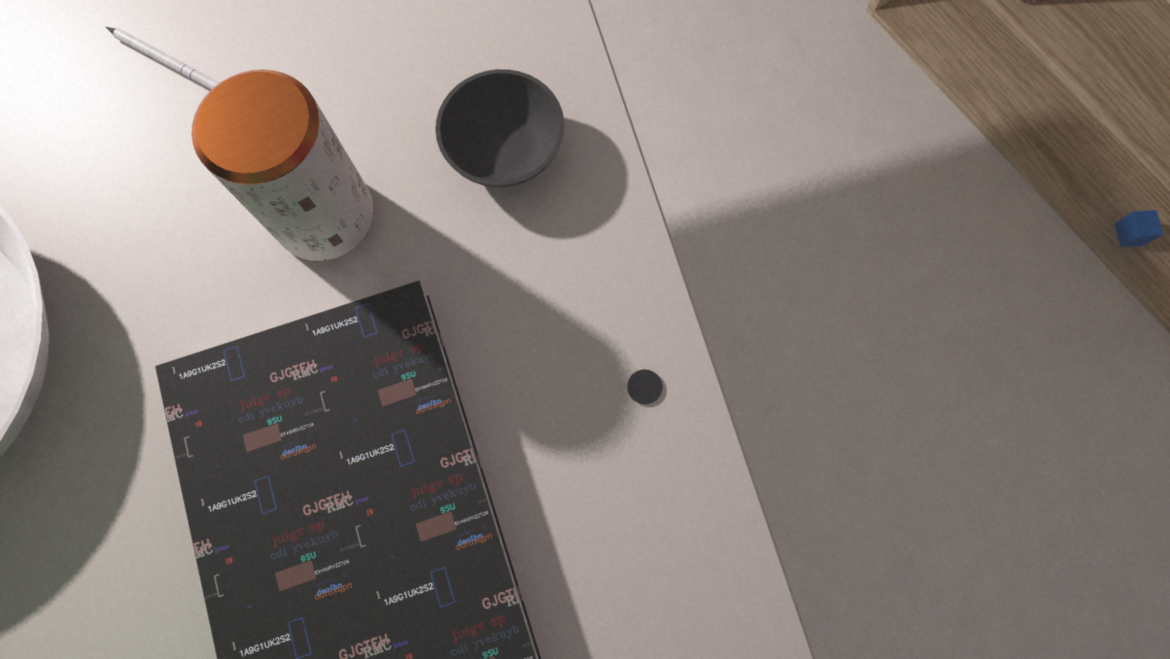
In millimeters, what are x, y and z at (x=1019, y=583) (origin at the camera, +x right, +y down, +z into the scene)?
(663, 386, 1271)

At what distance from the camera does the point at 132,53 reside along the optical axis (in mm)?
580

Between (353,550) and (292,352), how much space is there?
0.121m

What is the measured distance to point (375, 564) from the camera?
45.8 centimetres

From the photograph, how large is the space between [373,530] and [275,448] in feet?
0.244

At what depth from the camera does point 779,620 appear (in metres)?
0.478

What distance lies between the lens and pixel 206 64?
577 mm

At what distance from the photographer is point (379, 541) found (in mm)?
461

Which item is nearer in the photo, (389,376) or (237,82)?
(237,82)

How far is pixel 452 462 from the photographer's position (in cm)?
47.3

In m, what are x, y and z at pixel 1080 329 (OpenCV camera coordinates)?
(0.817, 0.001, 1.377)

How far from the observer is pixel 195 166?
0.556m

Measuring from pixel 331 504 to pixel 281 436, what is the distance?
5.0cm

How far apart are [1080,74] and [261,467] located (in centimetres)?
128.9

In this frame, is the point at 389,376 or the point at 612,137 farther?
the point at 612,137

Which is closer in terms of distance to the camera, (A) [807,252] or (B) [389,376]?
(B) [389,376]

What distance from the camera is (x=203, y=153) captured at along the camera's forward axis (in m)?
0.424
